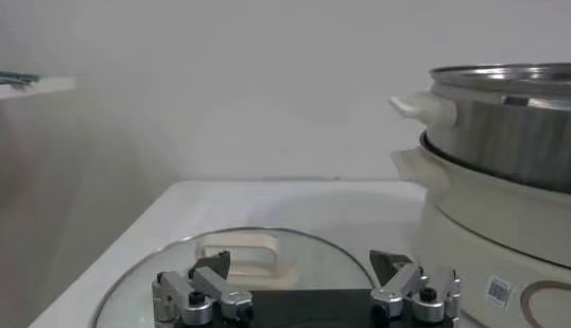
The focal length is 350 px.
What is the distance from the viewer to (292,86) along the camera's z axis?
2.080 feet

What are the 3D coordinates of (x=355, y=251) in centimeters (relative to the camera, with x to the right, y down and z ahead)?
(8.9, 11.2, 44.4)

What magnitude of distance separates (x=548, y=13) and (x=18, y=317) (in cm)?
129.2

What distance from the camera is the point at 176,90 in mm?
646

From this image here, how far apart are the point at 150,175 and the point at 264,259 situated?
44.8cm

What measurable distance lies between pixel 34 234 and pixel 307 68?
2.276 feet

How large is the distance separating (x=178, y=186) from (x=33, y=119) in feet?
1.030

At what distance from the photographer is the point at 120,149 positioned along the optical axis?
0.688 metres

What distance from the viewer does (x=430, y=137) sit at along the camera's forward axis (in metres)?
0.346

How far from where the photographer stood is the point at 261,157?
0.681 m

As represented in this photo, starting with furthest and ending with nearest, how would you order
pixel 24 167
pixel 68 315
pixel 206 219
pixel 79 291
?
pixel 24 167, pixel 206 219, pixel 79 291, pixel 68 315

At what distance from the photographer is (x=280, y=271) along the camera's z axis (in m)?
0.345

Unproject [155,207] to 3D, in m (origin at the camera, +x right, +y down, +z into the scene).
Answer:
(-0.218, 0.073, 0.579)

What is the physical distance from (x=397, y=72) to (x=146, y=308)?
1.738 feet

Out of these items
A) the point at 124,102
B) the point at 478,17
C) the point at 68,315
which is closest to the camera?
the point at 68,315

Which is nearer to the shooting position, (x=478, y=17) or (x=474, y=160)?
(x=474, y=160)

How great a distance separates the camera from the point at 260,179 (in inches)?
27.38

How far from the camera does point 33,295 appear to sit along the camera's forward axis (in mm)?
819

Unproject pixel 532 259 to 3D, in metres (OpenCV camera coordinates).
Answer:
(0.188, 0.073, 0.262)

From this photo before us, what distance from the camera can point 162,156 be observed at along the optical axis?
0.689 m

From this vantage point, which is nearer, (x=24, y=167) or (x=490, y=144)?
(x=490, y=144)

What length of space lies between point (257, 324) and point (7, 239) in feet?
2.875

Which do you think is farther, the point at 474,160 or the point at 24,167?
the point at 24,167
